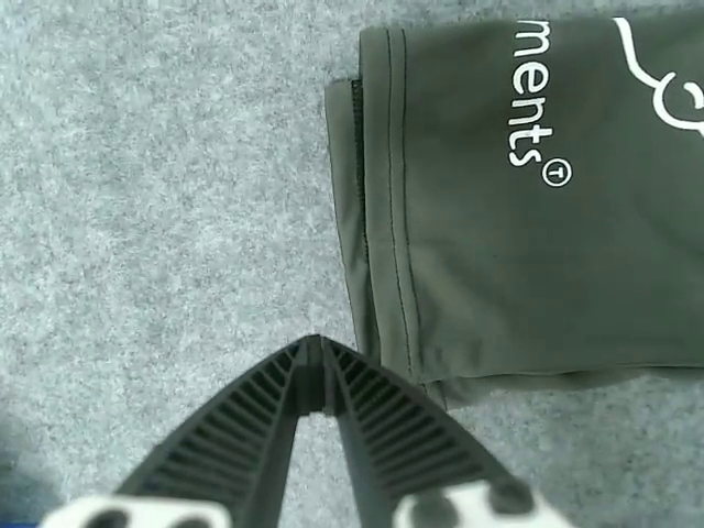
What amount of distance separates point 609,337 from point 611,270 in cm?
2.9

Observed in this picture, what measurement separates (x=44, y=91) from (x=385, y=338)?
0.631 ft

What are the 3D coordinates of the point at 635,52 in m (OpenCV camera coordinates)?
(0.114, -0.085, 0.199)

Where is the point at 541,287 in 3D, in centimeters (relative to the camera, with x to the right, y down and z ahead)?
(8.3, 1.0, 21.7)

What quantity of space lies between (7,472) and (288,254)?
0.19 meters

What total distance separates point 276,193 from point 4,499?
21.7 cm

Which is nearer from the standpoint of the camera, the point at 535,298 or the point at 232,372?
the point at 535,298

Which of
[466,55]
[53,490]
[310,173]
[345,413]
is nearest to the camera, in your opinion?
[345,413]

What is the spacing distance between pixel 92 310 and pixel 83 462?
8.0cm

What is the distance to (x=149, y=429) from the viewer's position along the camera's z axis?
24.8 cm

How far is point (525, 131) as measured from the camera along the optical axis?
208 mm

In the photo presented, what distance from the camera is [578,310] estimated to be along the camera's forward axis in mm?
215

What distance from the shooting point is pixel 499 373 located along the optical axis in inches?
8.31

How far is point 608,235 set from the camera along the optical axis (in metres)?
0.22

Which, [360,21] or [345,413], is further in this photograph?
[360,21]

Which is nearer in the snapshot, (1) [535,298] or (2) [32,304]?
(1) [535,298]

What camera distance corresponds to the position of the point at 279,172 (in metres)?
0.23

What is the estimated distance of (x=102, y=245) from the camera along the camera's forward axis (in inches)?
9.27

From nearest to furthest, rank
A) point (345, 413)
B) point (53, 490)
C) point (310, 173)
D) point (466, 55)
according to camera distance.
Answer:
point (345, 413), point (466, 55), point (310, 173), point (53, 490)

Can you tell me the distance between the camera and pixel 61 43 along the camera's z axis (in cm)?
22.6

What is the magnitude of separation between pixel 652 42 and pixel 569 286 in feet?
0.34

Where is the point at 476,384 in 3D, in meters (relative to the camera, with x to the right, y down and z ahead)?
(0.057, 0.053, 0.222)

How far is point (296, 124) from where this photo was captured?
0.740 ft
